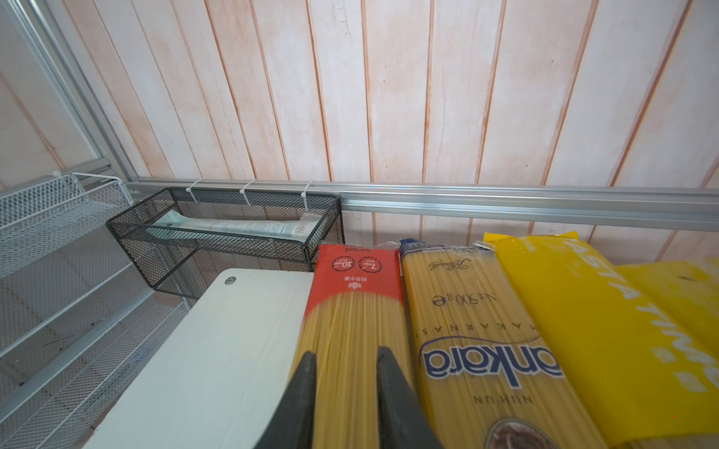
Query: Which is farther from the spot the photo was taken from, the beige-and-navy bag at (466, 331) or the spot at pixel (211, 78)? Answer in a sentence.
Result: The spot at pixel (211, 78) is deeper.
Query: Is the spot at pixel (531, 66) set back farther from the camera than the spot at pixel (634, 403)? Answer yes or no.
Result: Yes
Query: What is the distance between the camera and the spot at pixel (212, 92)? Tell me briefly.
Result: Looks like 386 mm.
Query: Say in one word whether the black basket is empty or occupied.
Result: Occupied
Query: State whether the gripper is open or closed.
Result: It is open.
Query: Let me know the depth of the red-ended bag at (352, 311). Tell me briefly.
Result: Maybe 189 mm.
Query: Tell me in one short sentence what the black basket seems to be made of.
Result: It seems to be made of metal wire mesh.
